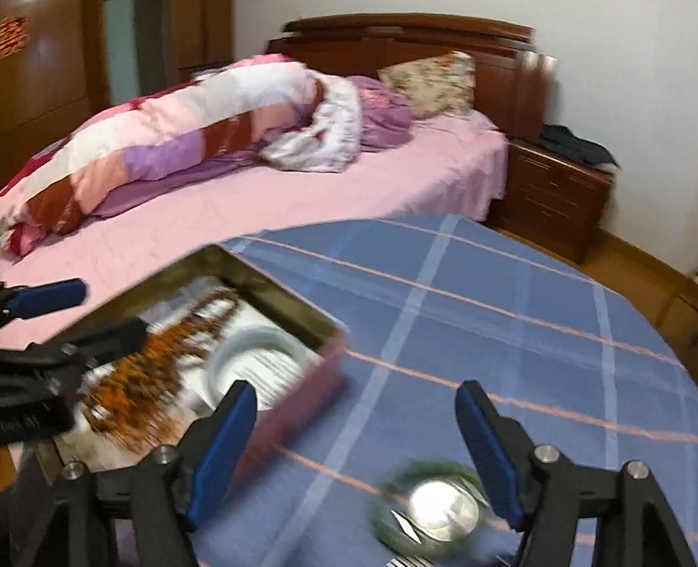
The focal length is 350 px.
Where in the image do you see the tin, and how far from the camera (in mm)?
[319,363], 186 mm

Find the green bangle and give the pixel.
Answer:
[391,525]

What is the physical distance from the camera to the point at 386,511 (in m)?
0.150

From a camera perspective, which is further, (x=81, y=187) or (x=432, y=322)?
(x=81, y=187)

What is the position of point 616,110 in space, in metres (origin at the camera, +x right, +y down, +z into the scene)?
(1.367, -0.909, 1.191)

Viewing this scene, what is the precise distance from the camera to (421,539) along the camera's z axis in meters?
0.133

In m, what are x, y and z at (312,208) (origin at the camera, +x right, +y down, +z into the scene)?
(-0.081, -0.166, 0.744)

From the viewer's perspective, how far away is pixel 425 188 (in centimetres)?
91.0

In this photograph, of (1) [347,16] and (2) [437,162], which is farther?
(1) [347,16]

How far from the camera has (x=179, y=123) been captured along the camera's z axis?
758 millimetres

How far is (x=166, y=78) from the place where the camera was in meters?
2.238

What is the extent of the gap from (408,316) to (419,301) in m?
0.021

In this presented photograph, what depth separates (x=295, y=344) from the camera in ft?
0.750

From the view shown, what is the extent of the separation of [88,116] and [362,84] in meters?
2.162

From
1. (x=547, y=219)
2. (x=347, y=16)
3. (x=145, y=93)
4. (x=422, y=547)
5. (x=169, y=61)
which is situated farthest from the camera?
(x=145, y=93)

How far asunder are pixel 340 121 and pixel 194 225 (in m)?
0.569

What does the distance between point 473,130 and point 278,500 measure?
1563 mm

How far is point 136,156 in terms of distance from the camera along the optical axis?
2.343 ft

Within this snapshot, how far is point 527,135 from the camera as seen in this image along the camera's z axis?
1385 millimetres
